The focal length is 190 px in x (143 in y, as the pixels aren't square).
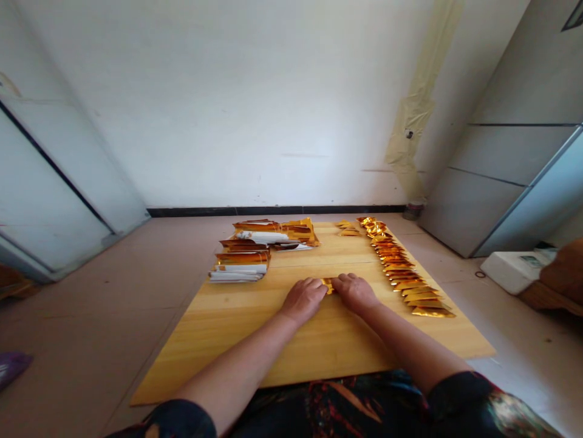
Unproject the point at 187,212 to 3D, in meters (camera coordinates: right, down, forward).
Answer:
(-0.924, -0.076, 1.986)

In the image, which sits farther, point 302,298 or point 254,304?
point 254,304

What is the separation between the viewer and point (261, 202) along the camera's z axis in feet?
6.079

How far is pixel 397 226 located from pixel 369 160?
868mm

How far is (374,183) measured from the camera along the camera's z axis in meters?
1.687

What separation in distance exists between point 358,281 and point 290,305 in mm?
158

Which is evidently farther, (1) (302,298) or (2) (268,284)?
(2) (268,284)

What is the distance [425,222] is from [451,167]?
65.2cm

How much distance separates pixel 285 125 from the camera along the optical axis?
1.531 meters

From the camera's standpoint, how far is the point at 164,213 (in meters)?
2.024

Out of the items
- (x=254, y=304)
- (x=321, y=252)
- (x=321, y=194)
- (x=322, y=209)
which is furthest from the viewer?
(x=322, y=209)

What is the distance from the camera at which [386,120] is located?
136.6 centimetres

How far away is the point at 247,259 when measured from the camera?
0.563 metres

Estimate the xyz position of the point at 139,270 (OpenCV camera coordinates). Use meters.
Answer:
(-0.885, 0.404, 1.362)

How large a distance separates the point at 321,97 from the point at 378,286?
1694 millimetres

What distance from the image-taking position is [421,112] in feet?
4.132

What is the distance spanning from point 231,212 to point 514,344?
2175 mm

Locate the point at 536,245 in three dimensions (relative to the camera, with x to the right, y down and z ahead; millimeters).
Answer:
(1798, 261, 1081)

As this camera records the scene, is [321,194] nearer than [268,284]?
No

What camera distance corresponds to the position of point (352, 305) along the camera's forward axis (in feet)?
1.221

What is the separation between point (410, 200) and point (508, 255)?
0.977 metres

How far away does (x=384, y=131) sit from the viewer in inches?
56.16

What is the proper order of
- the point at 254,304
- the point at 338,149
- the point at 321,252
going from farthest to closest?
the point at 338,149 → the point at 321,252 → the point at 254,304
